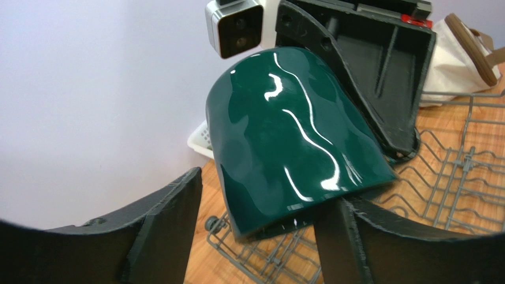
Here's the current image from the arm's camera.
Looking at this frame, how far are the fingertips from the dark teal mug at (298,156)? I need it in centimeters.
5
